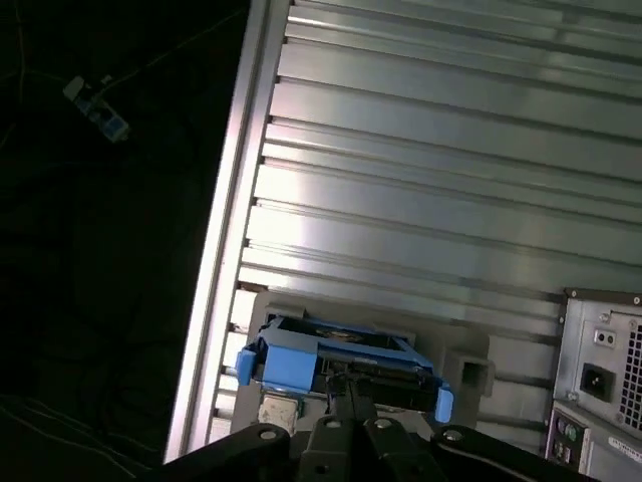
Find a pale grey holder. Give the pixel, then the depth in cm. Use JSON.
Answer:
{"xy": [463, 365], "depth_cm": 31.9}

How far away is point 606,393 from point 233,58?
126.9cm

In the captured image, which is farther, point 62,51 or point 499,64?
point 62,51

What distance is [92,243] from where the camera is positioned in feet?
3.915

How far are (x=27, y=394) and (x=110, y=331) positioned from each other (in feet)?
1.035

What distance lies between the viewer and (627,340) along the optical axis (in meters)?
0.301

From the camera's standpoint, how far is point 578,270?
1.210 ft

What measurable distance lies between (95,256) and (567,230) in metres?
1.230

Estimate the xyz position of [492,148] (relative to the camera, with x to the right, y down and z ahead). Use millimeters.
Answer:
(162, -93, 375)

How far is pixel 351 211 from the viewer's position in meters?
0.372

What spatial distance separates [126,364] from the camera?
1187 millimetres

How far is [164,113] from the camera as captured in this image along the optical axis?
4.004 ft

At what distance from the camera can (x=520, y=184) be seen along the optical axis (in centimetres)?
37.3

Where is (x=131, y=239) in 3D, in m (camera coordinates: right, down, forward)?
(-0.573, -0.020, 1.198)

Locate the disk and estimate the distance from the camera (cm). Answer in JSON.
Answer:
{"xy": [336, 365], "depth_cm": 21.4}

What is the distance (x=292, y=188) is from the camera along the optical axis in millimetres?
373

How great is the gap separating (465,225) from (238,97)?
0.246 metres

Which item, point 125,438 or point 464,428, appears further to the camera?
point 125,438

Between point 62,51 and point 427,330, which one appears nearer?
point 427,330
